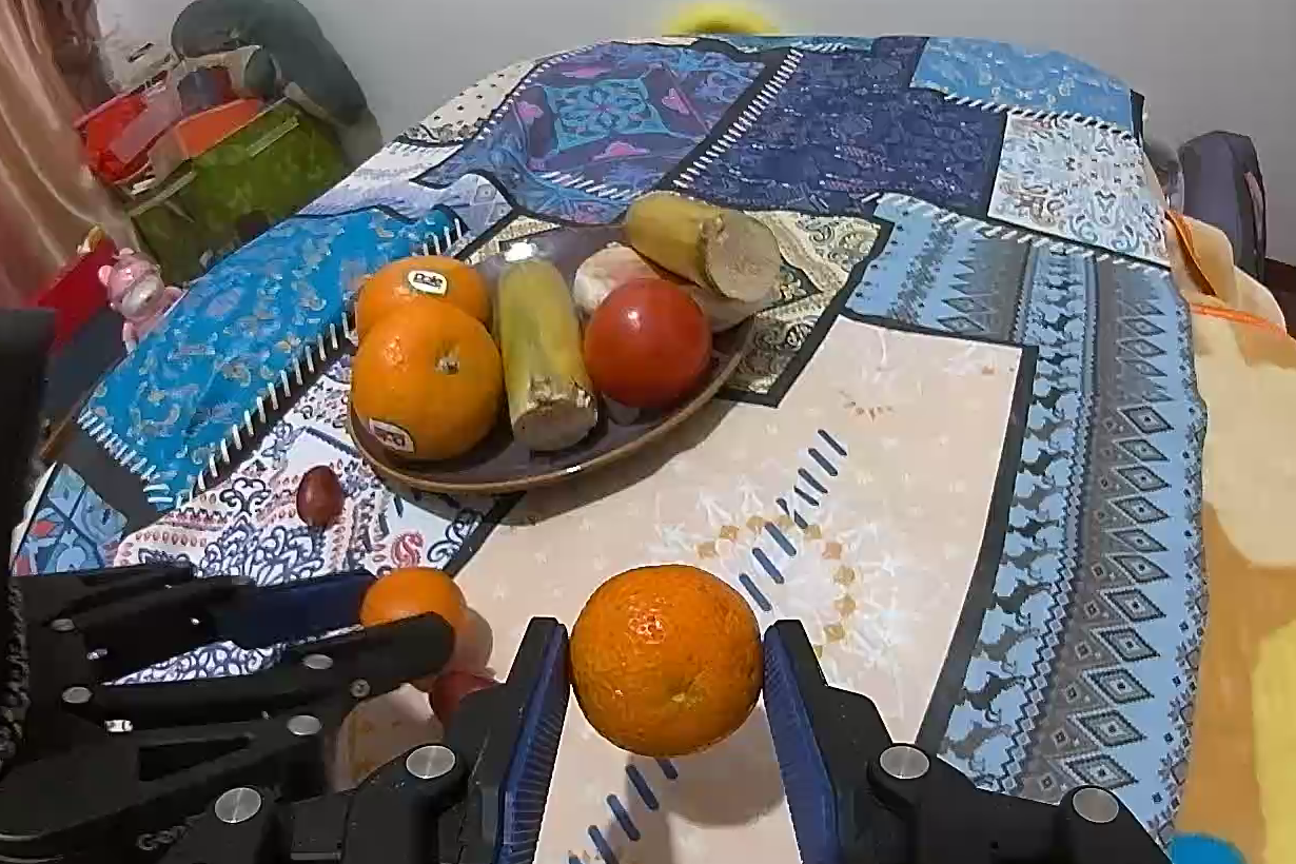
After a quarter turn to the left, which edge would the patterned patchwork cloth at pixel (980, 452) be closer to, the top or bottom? top
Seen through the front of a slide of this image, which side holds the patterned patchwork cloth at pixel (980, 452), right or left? right
